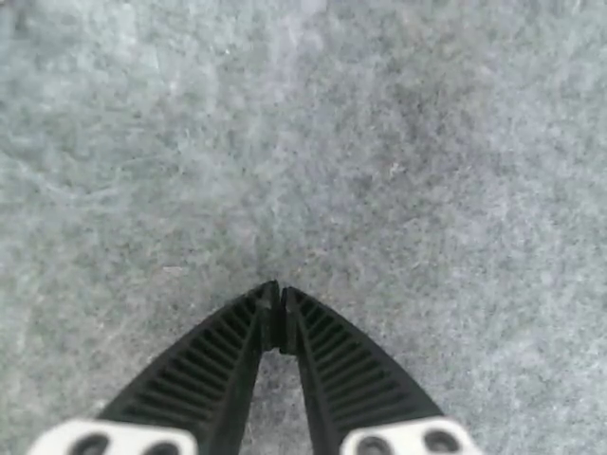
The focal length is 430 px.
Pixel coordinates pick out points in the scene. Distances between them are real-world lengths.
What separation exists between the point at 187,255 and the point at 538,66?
0.122m

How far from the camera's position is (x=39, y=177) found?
4.25 inches

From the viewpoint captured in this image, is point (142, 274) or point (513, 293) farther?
point (513, 293)

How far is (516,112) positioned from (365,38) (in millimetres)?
54

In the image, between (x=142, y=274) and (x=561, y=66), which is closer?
(x=142, y=274)

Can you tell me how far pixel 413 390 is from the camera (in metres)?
0.085

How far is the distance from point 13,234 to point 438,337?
12.3 cm

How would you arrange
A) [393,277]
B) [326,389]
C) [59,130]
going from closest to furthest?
[326,389], [59,130], [393,277]

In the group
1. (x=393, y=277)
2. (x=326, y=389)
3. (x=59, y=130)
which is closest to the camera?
(x=326, y=389)

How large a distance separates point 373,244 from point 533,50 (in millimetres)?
80

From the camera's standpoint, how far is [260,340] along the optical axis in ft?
0.355

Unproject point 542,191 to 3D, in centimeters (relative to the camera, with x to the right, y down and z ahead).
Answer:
(7.5, -1.2, 14.0)

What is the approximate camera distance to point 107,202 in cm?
11.2

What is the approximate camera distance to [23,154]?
10.7 cm

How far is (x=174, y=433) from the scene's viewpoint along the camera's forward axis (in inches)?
2.70

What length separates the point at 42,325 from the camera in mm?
111

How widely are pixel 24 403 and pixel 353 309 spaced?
3.61 inches

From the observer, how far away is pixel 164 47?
0.113 m

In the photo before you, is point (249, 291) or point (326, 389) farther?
point (249, 291)

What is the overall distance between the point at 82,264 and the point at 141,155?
0.032 meters

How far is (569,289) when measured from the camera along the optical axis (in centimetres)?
14.5

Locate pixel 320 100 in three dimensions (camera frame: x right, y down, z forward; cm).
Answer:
(0.2, -3.6, 12.2)

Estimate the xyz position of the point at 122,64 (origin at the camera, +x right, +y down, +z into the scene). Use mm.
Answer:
(-49, -42, 111)
